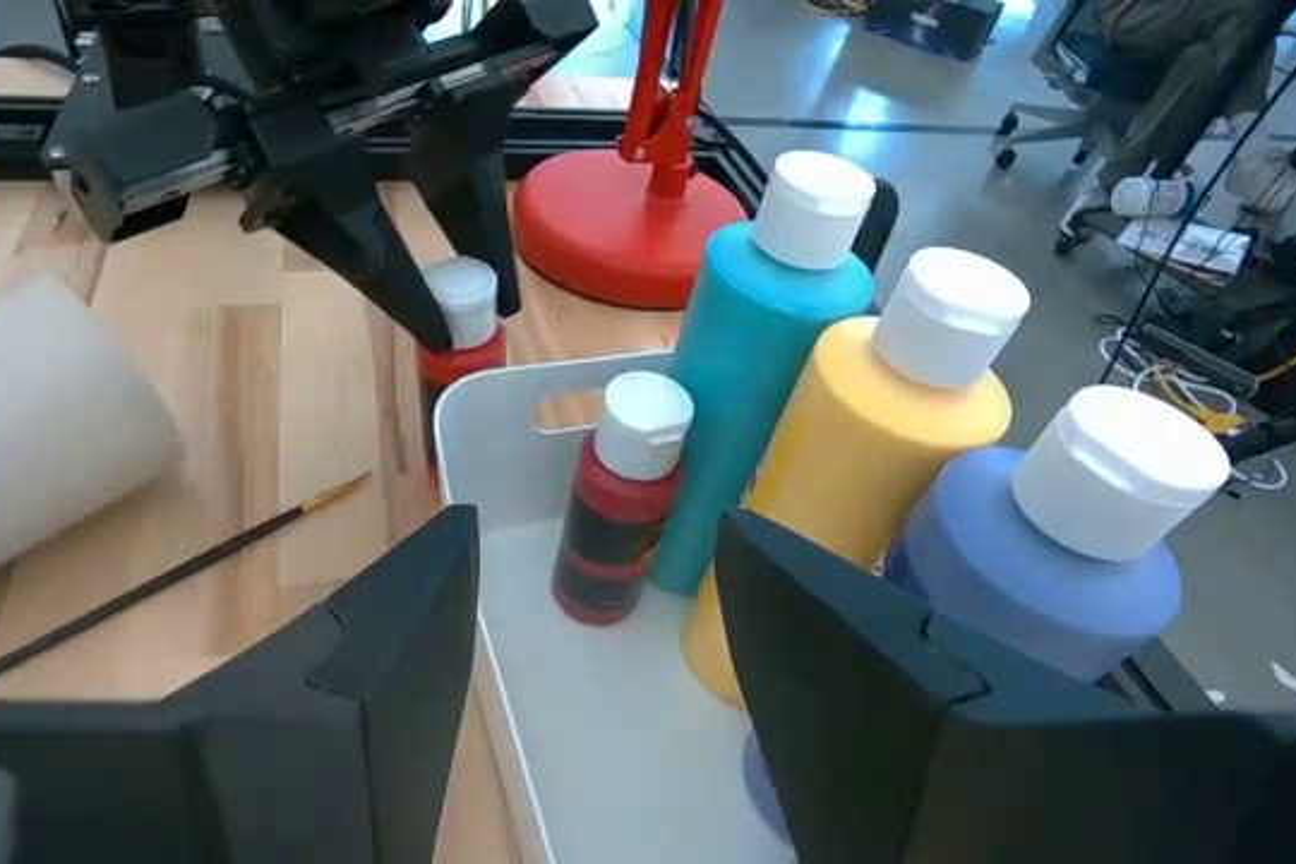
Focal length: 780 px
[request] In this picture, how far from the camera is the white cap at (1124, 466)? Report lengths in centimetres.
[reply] Looks like 13.7 cm.
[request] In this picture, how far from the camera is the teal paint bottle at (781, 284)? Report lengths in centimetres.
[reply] Looks like 21.2 cm.
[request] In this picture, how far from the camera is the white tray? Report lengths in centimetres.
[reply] Looks like 26.0 cm.
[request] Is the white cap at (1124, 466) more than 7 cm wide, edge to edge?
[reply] no
